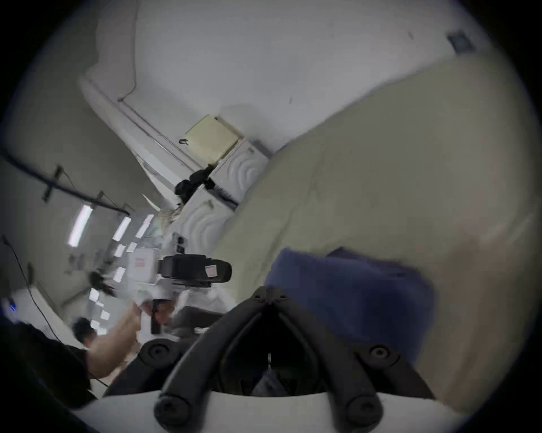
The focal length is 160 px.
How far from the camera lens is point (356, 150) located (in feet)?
1.19

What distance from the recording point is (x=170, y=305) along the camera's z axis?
24.0 centimetres

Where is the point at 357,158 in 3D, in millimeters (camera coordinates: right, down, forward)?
(210, -143, 338)

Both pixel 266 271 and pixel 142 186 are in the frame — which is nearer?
pixel 266 271

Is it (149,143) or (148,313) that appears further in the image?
(149,143)

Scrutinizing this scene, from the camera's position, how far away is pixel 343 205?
28.3 cm

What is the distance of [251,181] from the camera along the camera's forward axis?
4.699ft

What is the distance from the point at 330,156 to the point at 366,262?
1.285 ft

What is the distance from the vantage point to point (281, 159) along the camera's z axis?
3.481ft

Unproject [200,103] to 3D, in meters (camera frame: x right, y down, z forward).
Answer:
(-0.810, -1.309, 1.439)

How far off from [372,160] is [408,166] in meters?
0.10

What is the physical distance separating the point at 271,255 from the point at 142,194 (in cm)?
504.9

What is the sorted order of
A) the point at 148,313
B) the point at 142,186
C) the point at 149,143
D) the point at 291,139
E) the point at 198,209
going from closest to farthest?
the point at 148,313 → the point at 198,209 → the point at 291,139 → the point at 149,143 → the point at 142,186

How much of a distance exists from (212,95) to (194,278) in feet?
5.83

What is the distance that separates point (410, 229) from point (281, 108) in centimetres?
132.2

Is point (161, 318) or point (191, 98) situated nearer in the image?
point (161, 318)

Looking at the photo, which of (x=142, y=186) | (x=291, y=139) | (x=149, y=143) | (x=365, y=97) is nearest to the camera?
(x=365, y=97)

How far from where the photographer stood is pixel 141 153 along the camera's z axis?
1.85 m

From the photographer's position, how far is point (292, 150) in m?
1.00

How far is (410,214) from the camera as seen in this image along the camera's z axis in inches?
6.24

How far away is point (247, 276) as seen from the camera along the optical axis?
1.373 feet

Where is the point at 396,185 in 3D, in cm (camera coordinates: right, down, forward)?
(20.1, -5.1, 20.4)

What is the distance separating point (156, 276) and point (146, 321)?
0.10 metres
